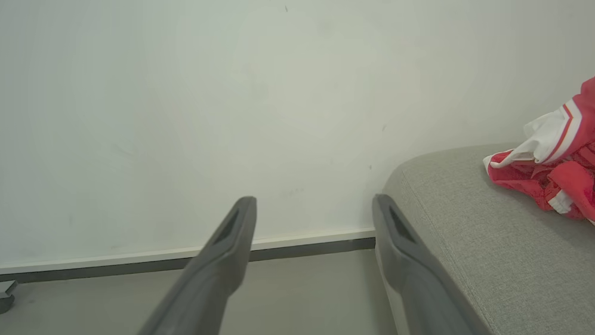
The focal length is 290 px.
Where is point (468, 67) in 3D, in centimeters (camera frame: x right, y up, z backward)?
(34.7, 20.4, -58.1)

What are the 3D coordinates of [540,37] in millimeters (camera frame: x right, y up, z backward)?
(478, 259, -547)

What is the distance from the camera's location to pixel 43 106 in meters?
0.657

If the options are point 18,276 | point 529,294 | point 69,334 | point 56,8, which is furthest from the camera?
point 18,276

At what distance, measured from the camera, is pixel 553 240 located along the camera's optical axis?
0.923 feet

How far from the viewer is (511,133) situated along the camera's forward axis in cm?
62.6

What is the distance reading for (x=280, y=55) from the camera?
59.5 cm

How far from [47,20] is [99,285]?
0.641 metres

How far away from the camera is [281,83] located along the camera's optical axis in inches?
24.24

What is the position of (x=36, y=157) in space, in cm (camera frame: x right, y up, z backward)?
(-58.9, 2.2, -70.3)

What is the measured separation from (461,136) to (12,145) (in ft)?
3.301

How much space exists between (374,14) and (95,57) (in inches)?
21.22

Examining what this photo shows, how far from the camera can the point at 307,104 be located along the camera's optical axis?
2.065 feet

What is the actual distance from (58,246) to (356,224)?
79.6 cm

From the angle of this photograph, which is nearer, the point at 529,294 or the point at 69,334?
the point at 529,294

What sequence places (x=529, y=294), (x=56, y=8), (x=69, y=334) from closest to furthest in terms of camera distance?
(x=529, y=294) < (x=56, y=8) < (x=69, y=334)

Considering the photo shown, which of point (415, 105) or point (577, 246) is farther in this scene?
point (415, 105)

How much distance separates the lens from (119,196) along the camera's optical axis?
737mm

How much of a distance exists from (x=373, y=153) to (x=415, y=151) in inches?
3.85

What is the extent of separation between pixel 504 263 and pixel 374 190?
41.7 cm

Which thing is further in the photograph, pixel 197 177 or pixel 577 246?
pixel 197 177

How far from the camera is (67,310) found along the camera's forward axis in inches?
29.60

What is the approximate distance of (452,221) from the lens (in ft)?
1.202
